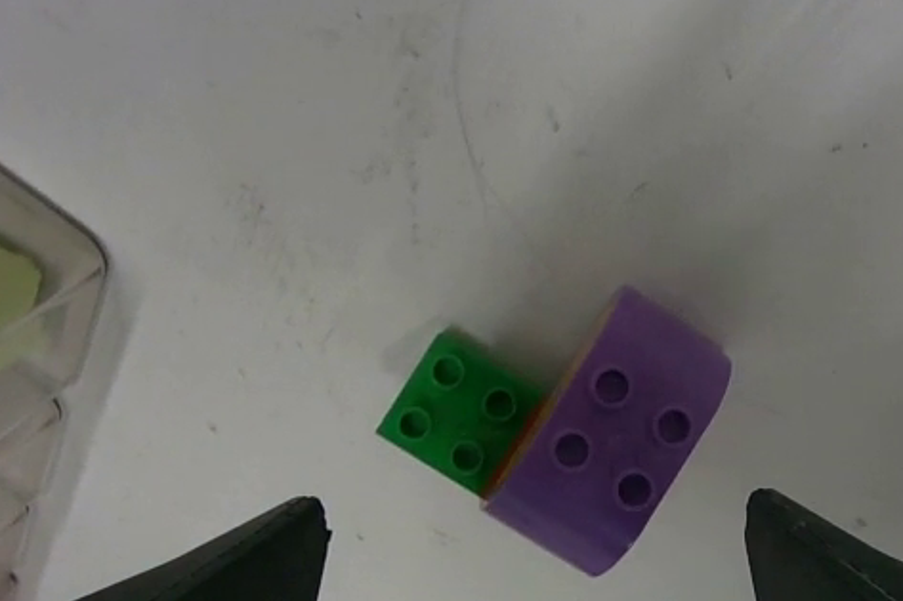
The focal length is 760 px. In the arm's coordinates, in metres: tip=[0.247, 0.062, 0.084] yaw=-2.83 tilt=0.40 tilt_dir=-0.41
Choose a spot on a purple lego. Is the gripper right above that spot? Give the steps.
Purple lego: at (609, 441)
Spot straight below the gripper: (562, 452)
Offset right in the picture ≈ 0.009 m
Offset up in the picture ≈ 0.000 m
Picture right, in the arm's axes = (cos(yaw), sin(yaw)) = (cos(-2.83), sin(-2.83)) = (-0.952, -0.307)
Picture up, in the arm's axes = (-sin(yaw), cos(yaw)) = (0.307, -0.952)
Move = offset right × picture right + offset up × picture up = 0.009 × (-0.952, -0.307) + 0.000 × (0.307, -0.952) = (-0.009, -0.003) m
Goal = tip + move = (0.247, 0.062) + (-0.009, -0.003) = (0.238, 0.059) m
Length of the move = √((-0.009)² + (-0.003)²) = 0.009 m
Lined up (within 0.02 m)? 0.009 < 0.02, so yes
